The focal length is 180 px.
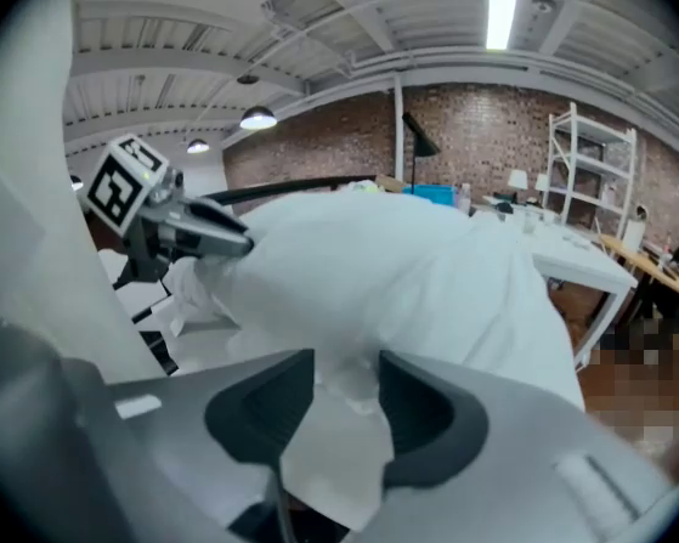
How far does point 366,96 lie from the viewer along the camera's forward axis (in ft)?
7.272

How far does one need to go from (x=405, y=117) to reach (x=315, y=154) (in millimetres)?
3203

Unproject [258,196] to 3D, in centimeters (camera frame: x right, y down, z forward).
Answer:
(-47.4, -43.3, 96.4)

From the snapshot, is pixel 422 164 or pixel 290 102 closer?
pixel 422 164

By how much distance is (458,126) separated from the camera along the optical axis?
180.1 centimetres

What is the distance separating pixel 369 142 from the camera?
2577 millimetres

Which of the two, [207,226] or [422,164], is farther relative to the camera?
[422,164]

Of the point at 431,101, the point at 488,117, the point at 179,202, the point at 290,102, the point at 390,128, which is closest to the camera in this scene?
the point at 179,202

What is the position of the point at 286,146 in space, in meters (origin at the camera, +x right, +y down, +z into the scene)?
(-1.197, -2.751, 3.465)

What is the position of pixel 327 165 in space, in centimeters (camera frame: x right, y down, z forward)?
(-24.0, -201.5, 317.8)

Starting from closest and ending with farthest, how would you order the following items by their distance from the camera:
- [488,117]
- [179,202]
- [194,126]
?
1. [179,202]
2. [488,117]
3. [194,126]

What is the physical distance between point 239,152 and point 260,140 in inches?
43.96

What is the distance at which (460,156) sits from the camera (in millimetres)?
1970

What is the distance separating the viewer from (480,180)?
1967mm

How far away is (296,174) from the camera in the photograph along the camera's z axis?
143.43 inches

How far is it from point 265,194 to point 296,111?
11.123ft

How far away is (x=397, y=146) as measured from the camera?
89.26 inches

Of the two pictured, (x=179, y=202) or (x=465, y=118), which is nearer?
(x=179, y=202)

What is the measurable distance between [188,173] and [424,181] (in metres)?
6.129

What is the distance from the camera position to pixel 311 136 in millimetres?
3060

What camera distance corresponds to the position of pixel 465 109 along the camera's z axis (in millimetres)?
1629

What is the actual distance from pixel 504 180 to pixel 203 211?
3086 millimetres

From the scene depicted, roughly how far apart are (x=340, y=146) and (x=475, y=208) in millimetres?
2877
